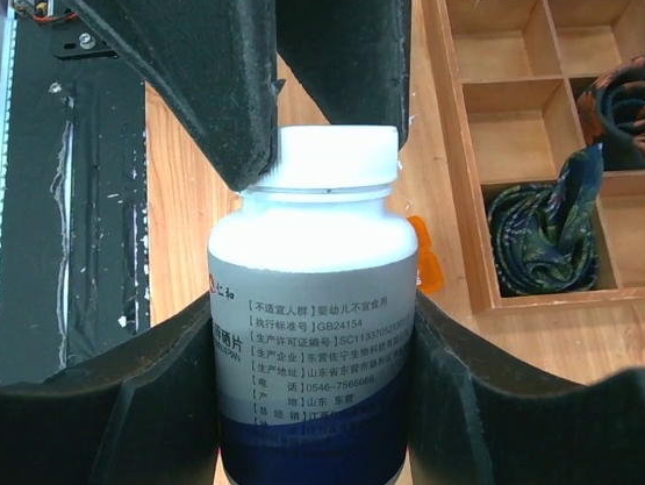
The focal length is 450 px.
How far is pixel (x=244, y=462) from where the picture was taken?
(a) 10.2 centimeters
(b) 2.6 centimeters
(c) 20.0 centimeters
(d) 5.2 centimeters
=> a
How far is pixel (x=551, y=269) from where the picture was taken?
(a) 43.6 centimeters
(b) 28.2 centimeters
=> b
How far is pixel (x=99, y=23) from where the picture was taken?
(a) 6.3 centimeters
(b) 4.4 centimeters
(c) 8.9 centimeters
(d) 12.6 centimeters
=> c
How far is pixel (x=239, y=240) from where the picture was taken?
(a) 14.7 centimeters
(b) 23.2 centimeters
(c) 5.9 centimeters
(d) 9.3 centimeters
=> d
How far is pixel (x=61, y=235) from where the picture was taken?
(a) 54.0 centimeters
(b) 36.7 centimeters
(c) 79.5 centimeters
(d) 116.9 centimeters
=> b
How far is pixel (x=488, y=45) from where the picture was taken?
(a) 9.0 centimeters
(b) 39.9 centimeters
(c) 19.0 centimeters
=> b
